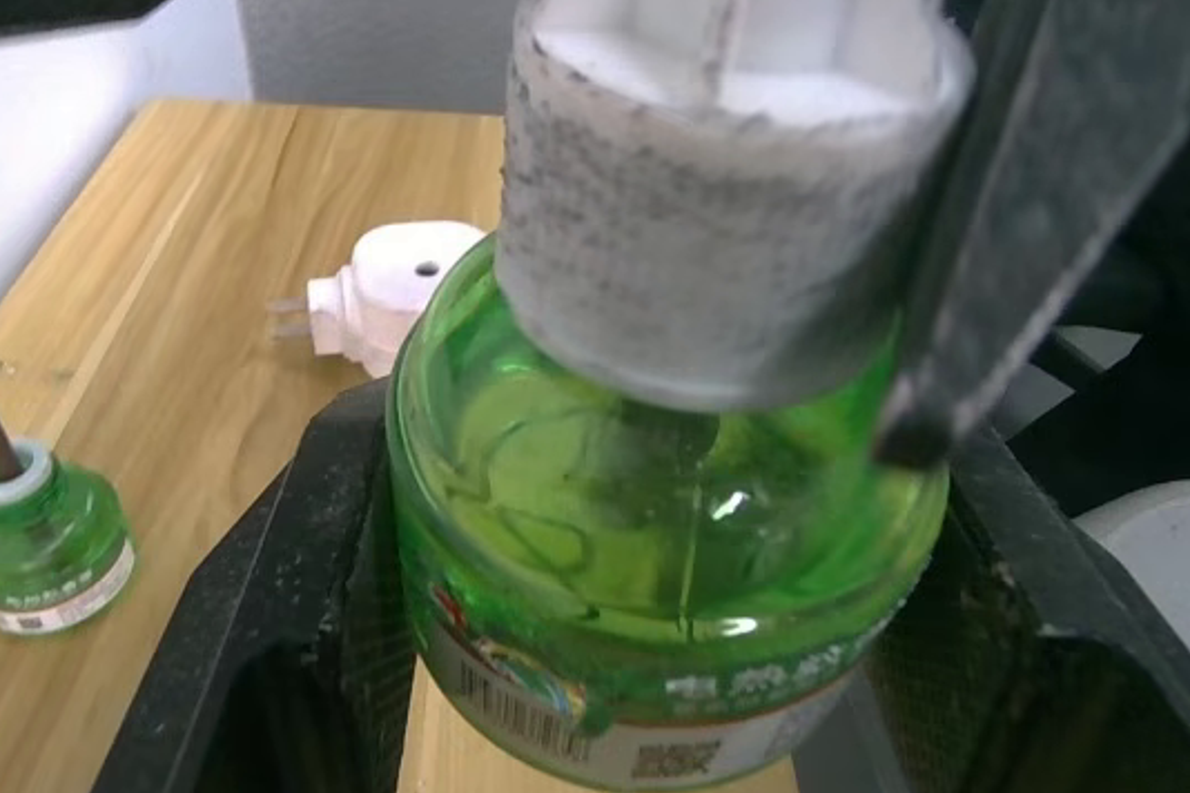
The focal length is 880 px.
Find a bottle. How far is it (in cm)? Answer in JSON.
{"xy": [636, 642], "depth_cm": 5.7}
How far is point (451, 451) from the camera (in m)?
0.062
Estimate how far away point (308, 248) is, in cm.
40.3
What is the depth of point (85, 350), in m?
0.344
